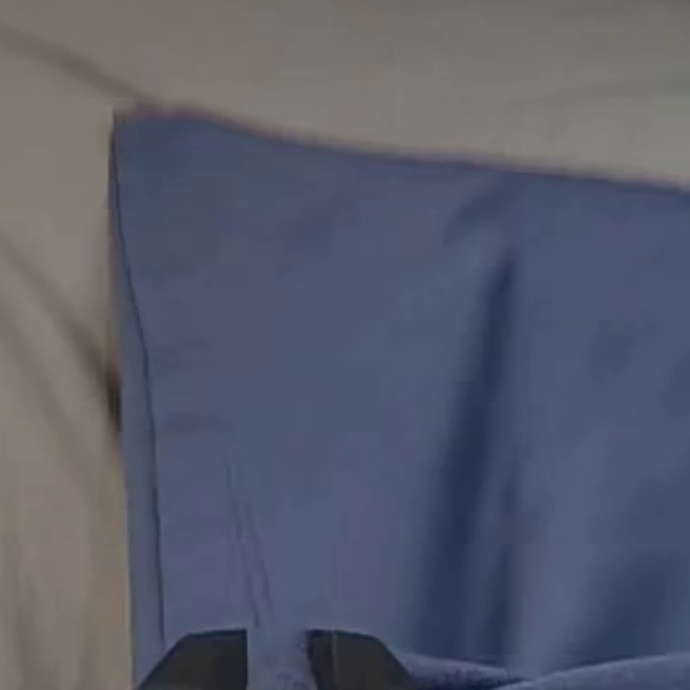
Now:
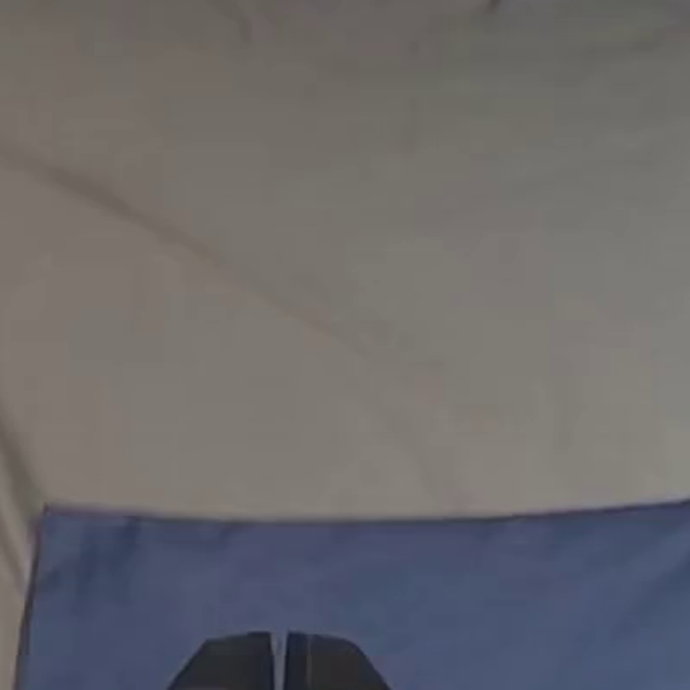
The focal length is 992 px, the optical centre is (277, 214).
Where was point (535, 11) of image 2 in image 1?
out of view
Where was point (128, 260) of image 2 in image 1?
[115, 129]
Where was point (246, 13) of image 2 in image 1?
out of view
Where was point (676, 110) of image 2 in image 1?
[637, 65]
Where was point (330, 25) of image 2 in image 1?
out of view
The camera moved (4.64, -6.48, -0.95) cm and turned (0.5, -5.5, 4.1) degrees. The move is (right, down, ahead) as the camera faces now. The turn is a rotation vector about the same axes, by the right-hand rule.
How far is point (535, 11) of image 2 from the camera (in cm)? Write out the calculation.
Match in image 1: out of view, so can't triangulate
Estimated depth ≈ 114.0 cm
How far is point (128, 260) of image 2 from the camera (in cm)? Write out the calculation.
Match in image 1: (115, 129)
Lens distortion: small
Corrected for the turn = (115, 129) rotated by (-0.5, 5.5, -4.1) degrees = (206, 147)
Shift in y = 147 - 260 = -113 px
Pixels from centre = 147 - 214 = -67 px
Depth = (focal length * move down - pixels from centre * move ahead) / shift = (992 * (-6.48) - (-67) * (-0.95)) / (-113) = (-6428.16 - 63.65) / (-113) = -6491.81 / (-113) = 57.4 cm
